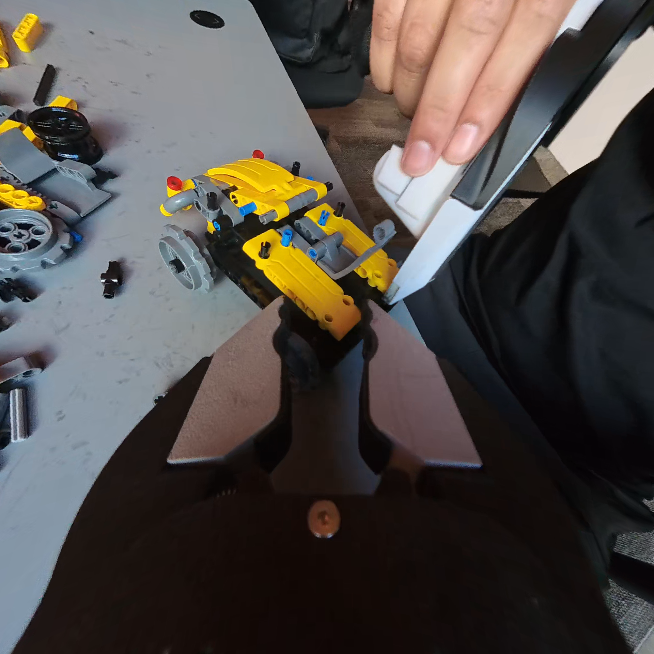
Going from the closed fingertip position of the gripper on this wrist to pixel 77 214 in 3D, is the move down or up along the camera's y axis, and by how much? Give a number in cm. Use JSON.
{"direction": "up", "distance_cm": 5.2}

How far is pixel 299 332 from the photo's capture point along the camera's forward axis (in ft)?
0.463

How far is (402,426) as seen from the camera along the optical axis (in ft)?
0.232

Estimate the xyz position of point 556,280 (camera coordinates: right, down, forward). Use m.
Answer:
(0.210, -0.042, 0.251)

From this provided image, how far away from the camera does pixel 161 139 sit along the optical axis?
0.701ft

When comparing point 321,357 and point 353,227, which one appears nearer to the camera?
point 321,357

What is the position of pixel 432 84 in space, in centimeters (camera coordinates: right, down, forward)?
(4.3, -10.0, 11.3)

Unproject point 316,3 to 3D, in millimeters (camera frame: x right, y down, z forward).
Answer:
(-24, -736, 623)

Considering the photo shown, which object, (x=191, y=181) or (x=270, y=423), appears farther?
(x=191, y=181)

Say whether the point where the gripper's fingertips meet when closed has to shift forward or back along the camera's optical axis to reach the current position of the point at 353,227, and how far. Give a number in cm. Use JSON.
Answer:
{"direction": "forward", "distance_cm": 2.6}

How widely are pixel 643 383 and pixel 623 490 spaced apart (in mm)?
126

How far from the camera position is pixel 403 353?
0.312 feet

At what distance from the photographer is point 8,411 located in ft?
0.404

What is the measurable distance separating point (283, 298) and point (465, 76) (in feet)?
0.374

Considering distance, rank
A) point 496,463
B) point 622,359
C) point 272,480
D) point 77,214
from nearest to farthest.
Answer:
1. point 496,463
2. point 272,480
3. point 77,214
4. point 622,359

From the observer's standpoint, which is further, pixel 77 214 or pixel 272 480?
pixel 77 214

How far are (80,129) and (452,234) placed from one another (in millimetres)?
237

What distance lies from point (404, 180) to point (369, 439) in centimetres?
12.8

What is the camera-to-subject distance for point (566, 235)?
24.8 cm

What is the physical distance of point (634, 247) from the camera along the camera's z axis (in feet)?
0.695

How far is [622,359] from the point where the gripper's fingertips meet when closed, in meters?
0.252

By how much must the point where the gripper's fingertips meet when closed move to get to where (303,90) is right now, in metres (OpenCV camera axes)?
(-0.063, -0.624, 0.590)

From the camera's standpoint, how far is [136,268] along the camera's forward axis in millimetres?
167

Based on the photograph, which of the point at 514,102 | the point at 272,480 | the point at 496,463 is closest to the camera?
the point at 496,463

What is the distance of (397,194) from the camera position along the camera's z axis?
0.469ft

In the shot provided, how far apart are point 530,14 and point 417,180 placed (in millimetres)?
60

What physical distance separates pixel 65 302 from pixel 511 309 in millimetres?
356
